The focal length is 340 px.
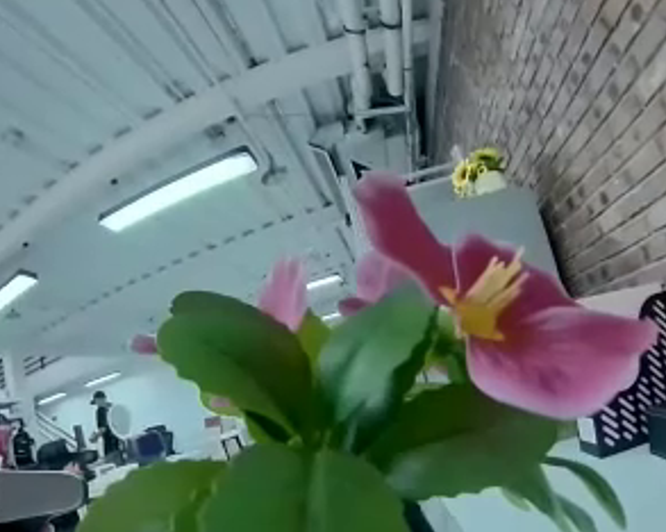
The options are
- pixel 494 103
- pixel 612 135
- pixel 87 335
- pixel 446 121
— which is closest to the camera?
pixel 612 135

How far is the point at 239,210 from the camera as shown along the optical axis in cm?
365.3

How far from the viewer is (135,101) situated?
6.735 feet

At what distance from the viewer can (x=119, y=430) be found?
82.80 inches

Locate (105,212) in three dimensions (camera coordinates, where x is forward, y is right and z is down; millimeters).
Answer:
(2401, -1652, -477)

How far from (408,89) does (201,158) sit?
1624mm

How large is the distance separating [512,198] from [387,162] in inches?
71.25

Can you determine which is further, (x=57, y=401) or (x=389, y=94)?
(x=57, y=401)

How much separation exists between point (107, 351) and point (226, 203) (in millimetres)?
3765

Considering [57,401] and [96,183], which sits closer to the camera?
[96,183]

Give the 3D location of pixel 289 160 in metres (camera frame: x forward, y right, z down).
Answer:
(3.114, -0.373, -0.928)

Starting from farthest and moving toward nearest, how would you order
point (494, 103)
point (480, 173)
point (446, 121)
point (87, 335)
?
point (87, 335)
point (446, 121)
point (494, 103)
point (480, 173)

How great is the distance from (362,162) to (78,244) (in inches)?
110.61

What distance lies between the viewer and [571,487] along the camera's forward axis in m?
0.440

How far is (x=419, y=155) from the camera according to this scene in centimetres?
271.5

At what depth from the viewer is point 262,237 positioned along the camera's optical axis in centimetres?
435.9

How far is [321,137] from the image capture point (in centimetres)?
264.3

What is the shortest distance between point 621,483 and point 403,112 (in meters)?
2.235

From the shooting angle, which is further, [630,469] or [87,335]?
[87,335]

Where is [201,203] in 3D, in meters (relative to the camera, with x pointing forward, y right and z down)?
(3.338, -1.248, -0.634)

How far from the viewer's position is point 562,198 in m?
0.996

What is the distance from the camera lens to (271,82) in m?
2.079

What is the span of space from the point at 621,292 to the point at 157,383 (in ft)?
19.400
